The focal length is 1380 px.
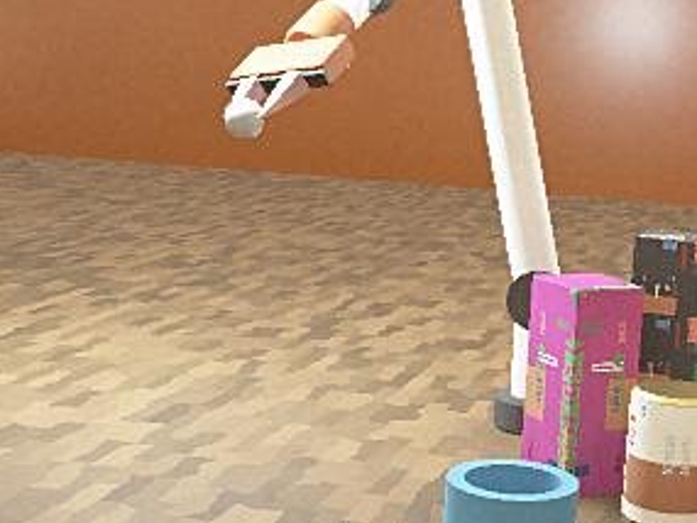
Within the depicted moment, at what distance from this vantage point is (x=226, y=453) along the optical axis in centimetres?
124.9

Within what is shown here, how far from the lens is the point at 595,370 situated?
1135 mm

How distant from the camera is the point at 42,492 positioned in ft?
3.697

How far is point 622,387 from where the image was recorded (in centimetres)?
114.9

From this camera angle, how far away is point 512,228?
1.325 m

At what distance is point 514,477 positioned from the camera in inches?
42.54
